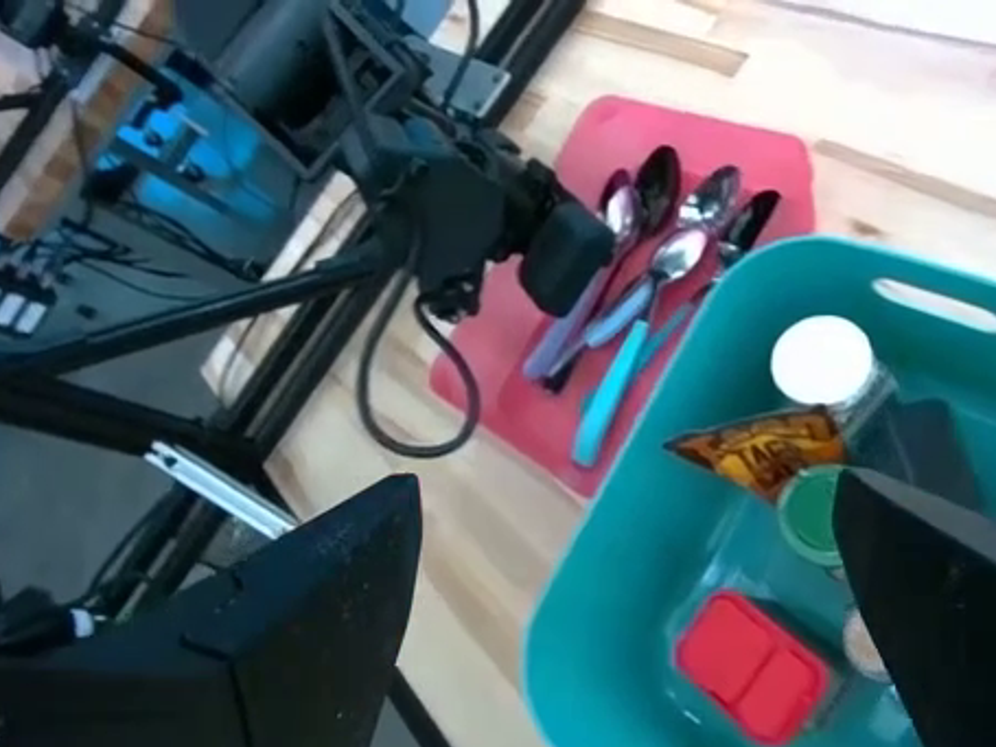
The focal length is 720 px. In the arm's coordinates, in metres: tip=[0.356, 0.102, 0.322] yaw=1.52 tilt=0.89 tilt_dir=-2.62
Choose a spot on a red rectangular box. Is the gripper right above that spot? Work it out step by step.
Red rectangular box: pixel (749, 662)
Where the gripper would land: (952, 613)
Offset right in the image ~ -0.079 m
Offset up in the image ~ -0.023 m
Image right, in the arm's axes = (cos(yaw), sin(yaw)) = (cos(1.52), sin(1.52)) = (0.051, 0.999)
Image up, in the arm's axes = (-sin(yaw), cos(yaw)) = (-0.999, 0.051)
Move = offset right * image right + offset up * image up = -0.079 * (0.051, 0.999) + (-0.023) * (-0.999, 0.051) = (0.019, -0.080) m
Target = tip + move = (0.356, 0.102) + (0.019, -0.080) = (0.375, 0.022) m
Length of the move = sqrt(0.019**2 + (-0.080)**2) = 0.082 m
Lined up (within 0.02 m)? 0.082 >= 0.02, so no
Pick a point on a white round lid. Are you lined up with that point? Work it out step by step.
White round lid: pixel (824, 360)
Where the gripper would land: (952, 613)
Offset right in the image ~ -0.024 m
Offset up in the image ~ 0.110 m
Image right, in the arm's axes = (cos(yaw), sin(yaw)) = (cos(1.52), sin(1.52)) = (0.051, 0.999)
Image up, in the arm's axes = (-sin(yaw), cos(yaw)) = (-0.999, 0.051)
Move = offset right * image right + offset up * image up = -0.024 * (0.051, 0.999) + 0.110 * (-0.999, 0.051) = (-0.111, -0.018) m
Target = tip + move = (0.356, 0.102) + (-0.111, -0.018) = (0.245, 0.084) m
Length of the move = sqrt((-0.111)**2 + (-0.018)**2) = 0.112 m
Lined up (within 0.02 m)? 0.112 >= 0.02, so no
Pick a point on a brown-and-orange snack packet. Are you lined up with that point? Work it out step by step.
Brown-and-orange snack packet: pixel (760, 452)
Where the gripper would land: (952, 613)
Offset right in the image ~ -0.066 m
Offset up in the image ~ 0.078 m
Image right, in the arm's axes = (cos(yaw), sin(yaw)) = (cos(1.52), sin(1.52)) = (0.051, 0.999)
Image up, in the arm's axes = (-sin(yaw), cos(yaw)) = (-0.999, 0.051)
Move = offset right * image right + offset up * image up = -0.066 * (0.051, 0.999) + 0.078 * (-0.999, 0.051) = (-0.081, -0.062) m
Target = tip + move = (0.356, 0.102) + (-0.081, -0.062) = (0.275, 0.040) m
Length of the move = sqrt((-0.081)**2 + (-0.062)**2) = 0.102 m
Lined up (within 0.02 m)? 0.102 >= 0.02, so no
